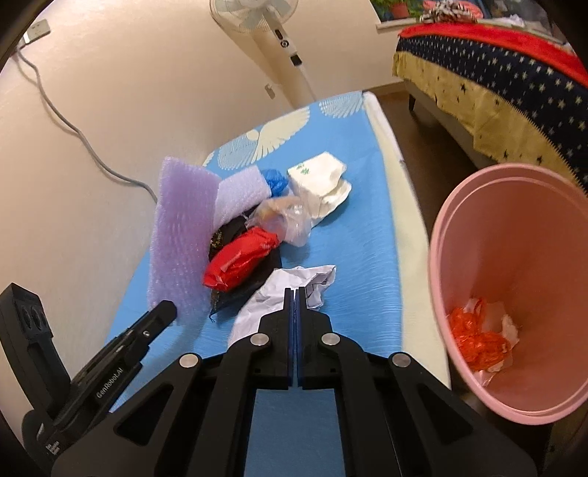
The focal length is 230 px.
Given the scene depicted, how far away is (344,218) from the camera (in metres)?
0.214

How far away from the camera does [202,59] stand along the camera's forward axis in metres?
0.612

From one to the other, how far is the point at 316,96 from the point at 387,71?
529 millimetres

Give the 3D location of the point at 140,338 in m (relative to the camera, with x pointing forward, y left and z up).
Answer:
(0.119, 0.105, -0.069)

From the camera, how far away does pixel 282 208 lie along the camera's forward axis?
0.651 ft

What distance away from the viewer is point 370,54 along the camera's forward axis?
3.294ft

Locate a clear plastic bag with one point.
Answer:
(286, 216)

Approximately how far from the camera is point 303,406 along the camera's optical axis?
12.2cm

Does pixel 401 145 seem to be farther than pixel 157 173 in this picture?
Yes

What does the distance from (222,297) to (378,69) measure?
1560 millimetres

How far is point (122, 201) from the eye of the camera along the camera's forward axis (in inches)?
14.41

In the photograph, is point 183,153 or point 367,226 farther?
point 183,153

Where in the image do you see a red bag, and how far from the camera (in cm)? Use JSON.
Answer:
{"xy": [239, 260], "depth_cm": 18.1}

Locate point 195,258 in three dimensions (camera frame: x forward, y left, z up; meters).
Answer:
(0.195, 0.090, -0.018)

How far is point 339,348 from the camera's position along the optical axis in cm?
7.2

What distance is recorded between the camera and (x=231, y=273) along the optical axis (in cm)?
18.0

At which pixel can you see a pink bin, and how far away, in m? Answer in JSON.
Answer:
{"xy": [442, 234], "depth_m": 0.168}

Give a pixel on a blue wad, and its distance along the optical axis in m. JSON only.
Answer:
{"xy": [274, 181], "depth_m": 0.262}

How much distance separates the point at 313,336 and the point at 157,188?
515 millimetres

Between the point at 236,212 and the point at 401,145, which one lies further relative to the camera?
the point at 401,145

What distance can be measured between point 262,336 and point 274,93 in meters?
1.395
